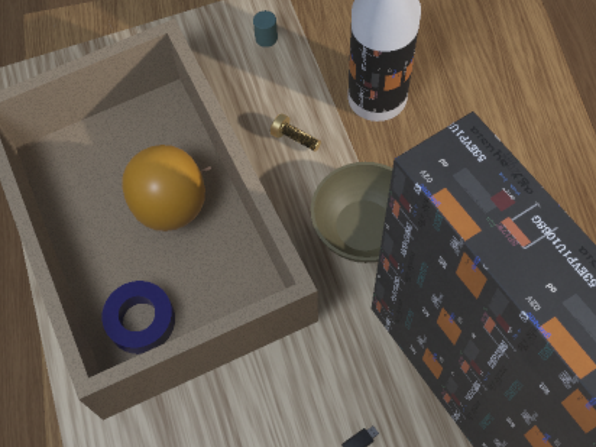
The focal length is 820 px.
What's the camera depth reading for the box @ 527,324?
Approximately 43.4 cm
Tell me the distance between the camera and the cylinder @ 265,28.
Approximately 80.3 cm
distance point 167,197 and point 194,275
Approximately 8.1 cm
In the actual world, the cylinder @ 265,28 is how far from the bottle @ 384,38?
Approximately 16.8 cm
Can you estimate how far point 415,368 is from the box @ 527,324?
Approximately 25.7 cm
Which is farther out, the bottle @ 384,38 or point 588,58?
Point 588,58
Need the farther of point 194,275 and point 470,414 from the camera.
Point 194,275
